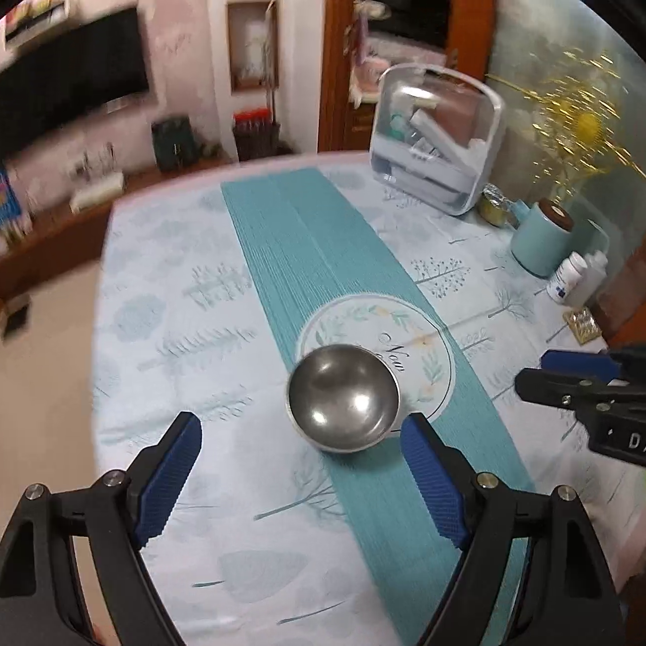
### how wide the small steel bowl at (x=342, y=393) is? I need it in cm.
~11.0 cm

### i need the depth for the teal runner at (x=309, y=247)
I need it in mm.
~474 mm

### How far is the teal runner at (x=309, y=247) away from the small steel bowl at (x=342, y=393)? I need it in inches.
~10.3 in

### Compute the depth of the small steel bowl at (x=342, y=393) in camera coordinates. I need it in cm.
~31.0 cm

